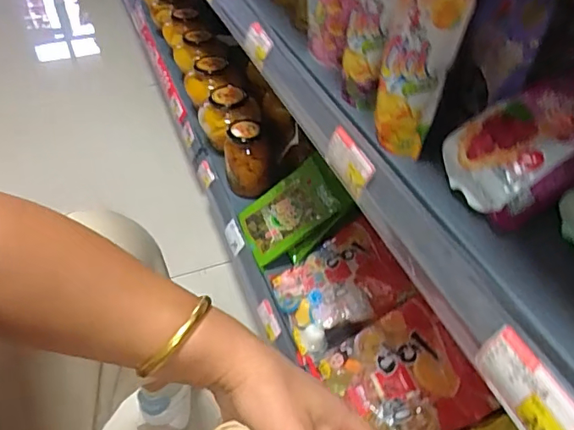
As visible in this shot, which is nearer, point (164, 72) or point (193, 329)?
point (193, 329)

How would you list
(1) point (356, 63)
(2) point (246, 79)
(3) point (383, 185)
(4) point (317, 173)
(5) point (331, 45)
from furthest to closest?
(2) point (246, 79) > (4) point (317, 173) > (5) point (331, 45) > (1) point (356, 63) > (3) point (383, 185)

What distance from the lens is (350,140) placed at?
47.6cm

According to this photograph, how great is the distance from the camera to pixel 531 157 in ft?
1.202

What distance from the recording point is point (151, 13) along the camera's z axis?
153.3cm

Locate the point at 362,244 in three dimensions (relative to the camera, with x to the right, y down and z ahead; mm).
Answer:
(120, 46, 789)

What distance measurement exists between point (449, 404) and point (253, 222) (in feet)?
1.482

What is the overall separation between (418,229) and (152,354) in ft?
0.734

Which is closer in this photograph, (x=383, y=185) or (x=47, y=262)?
(x=47, y=262)

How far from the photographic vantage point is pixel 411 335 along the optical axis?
26.20 inches

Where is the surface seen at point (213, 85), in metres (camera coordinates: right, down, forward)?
(-0.171, -0.304, 1.163)

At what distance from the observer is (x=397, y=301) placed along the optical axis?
704 millimetres

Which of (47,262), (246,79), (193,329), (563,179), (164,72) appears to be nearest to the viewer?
(47,262)

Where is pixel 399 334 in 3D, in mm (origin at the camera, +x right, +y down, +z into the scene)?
(154, 164, 681)

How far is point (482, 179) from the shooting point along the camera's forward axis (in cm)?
38.3

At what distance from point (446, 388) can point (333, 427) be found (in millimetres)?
358

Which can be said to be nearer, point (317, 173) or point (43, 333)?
point (43, 333)

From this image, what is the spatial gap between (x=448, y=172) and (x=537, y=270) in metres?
0.103

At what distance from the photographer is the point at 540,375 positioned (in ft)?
1.016

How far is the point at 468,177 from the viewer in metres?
0.391

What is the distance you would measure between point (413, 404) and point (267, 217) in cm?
41.6

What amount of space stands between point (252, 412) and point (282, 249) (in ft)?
1.822

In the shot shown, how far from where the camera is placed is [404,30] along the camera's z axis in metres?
0.414
